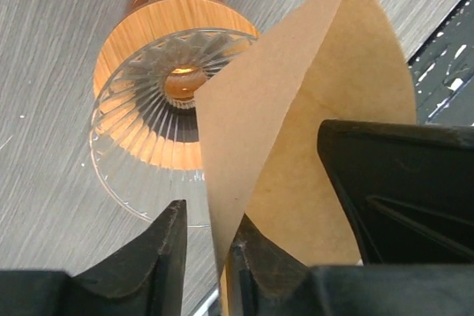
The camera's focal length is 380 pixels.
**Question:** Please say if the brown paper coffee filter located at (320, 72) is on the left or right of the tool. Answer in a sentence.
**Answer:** To center on the brown paper coffee filter located at (320, 72), the arm must translate right.

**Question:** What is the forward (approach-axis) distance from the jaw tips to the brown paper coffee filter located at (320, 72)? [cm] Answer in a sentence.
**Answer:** Counting only the direction the gripper points, the brown paper coffee filter located at (320, 72) is ahead of the jaw tips by 2.1 cm.

